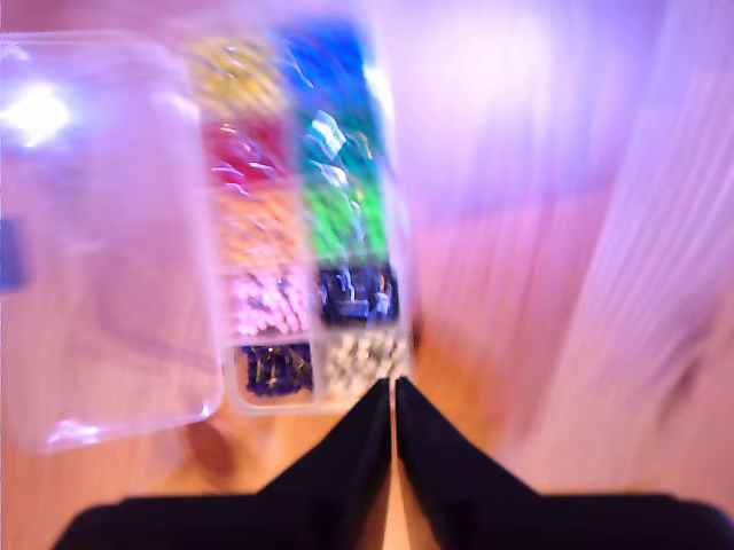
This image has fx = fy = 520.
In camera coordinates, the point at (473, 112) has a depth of 0.173 m.
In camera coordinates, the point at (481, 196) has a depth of 0.177 m.
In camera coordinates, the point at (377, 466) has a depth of 0.101 m.
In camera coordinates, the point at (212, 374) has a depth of 0.199 m.
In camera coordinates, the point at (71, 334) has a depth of 0.204 m.
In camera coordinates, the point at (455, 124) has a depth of 0.174 m.
